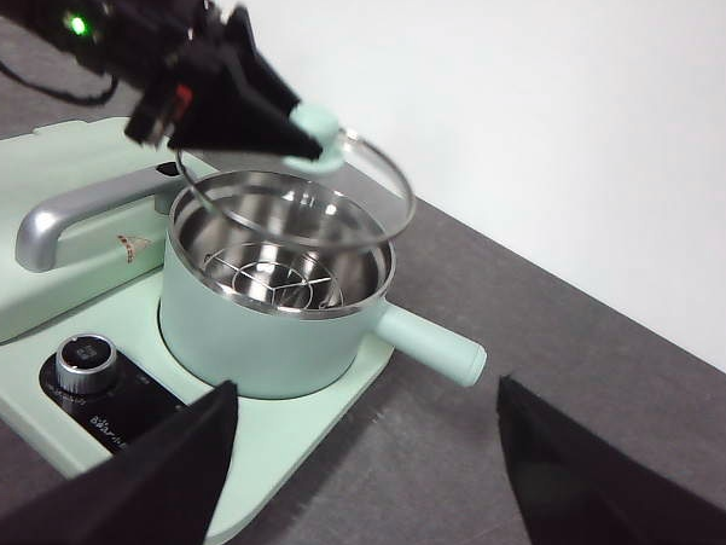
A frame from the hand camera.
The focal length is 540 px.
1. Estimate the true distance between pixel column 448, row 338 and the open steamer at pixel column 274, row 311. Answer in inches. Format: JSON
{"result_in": 5.0}
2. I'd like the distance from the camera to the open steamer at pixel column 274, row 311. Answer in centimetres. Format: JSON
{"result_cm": 31.9}
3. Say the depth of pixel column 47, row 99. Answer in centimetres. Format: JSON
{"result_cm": 67.9}
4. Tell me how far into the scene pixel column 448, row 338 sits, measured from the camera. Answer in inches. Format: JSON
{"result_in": 14.8}
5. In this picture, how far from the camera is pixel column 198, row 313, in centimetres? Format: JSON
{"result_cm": 33.7}
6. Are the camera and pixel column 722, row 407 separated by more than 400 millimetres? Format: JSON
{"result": true}
